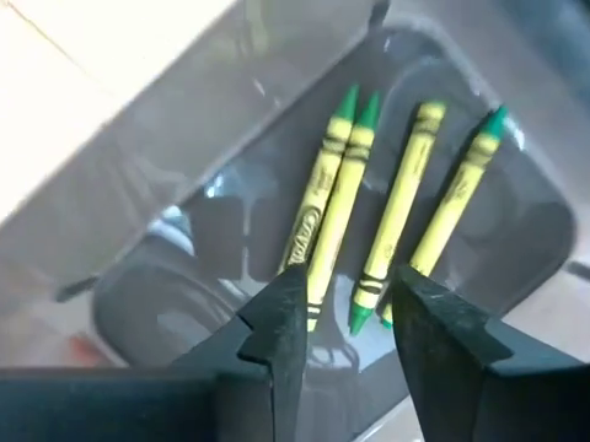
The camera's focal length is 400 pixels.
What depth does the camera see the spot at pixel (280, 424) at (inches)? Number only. 2.6
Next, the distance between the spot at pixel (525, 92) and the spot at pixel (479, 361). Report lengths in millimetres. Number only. 131
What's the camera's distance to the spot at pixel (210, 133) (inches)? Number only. 6.2
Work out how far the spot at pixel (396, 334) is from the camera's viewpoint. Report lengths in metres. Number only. 0.098
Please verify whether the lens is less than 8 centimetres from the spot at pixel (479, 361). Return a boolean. true
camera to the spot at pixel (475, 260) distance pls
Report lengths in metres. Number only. 0.160
